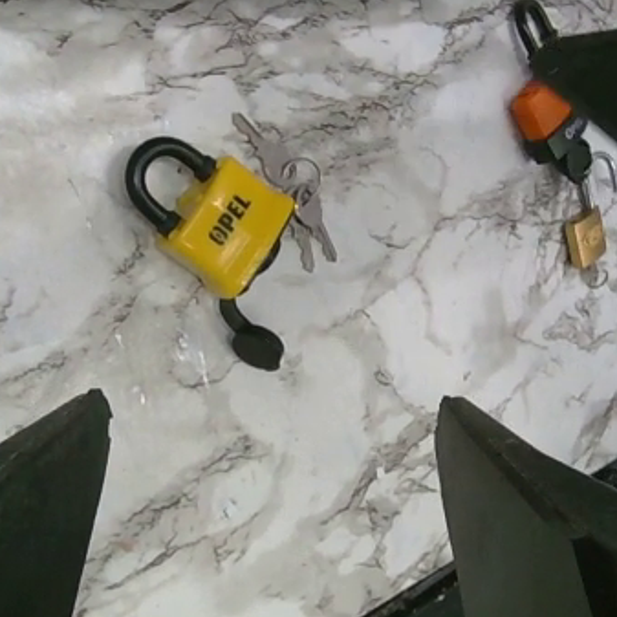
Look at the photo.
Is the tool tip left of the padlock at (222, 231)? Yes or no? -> no
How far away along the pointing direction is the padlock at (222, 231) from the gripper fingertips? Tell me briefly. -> Approximately 4.9 inches.
